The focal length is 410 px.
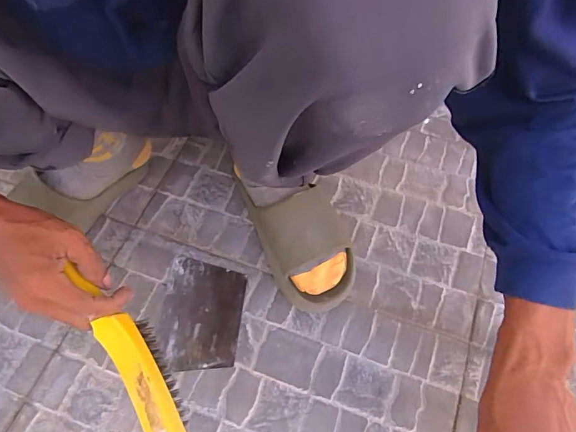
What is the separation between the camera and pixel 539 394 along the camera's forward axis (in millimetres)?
297

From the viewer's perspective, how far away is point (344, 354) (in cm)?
46.9

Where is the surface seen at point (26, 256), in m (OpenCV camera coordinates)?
(-0.208, 0.032, 0.322)

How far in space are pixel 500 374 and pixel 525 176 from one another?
5.98 inches

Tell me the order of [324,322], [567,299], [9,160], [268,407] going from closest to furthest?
[567,299]
[9,160]
[268,407]
[324,322]

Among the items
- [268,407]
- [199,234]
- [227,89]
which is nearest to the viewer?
[227,89]

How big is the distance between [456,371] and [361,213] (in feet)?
0.76

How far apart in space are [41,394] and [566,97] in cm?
56.4

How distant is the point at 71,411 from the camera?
433mm

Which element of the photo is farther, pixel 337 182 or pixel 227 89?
pixel 337 182

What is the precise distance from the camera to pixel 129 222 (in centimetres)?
56.0

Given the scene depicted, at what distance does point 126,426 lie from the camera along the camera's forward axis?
424 mm

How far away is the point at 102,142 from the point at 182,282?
190 millimetres

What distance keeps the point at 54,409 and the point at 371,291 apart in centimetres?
39.0

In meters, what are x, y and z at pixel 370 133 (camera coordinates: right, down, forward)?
(0.038, -0.038, 0.195)

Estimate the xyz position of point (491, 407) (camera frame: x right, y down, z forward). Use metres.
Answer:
(0.154, 0.146, 0.305)

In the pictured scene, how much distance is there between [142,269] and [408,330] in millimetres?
339

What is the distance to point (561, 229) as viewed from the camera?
0.31 meters

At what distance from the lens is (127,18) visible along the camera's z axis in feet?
0.79

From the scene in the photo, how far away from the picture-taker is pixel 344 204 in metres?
0.58

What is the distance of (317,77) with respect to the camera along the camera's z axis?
0.536ft

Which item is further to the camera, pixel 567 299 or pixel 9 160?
pixel 9 160

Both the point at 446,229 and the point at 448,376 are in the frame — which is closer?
the point at 448,376
